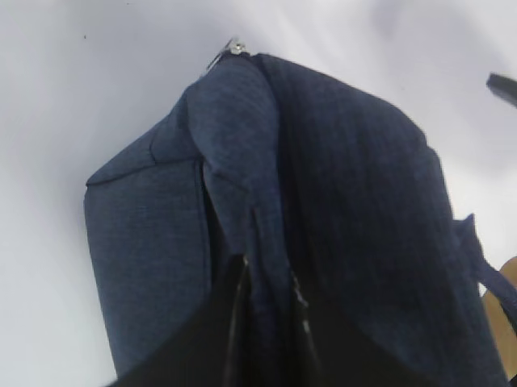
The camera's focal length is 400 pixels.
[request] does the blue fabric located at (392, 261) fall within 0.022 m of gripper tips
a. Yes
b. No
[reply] b
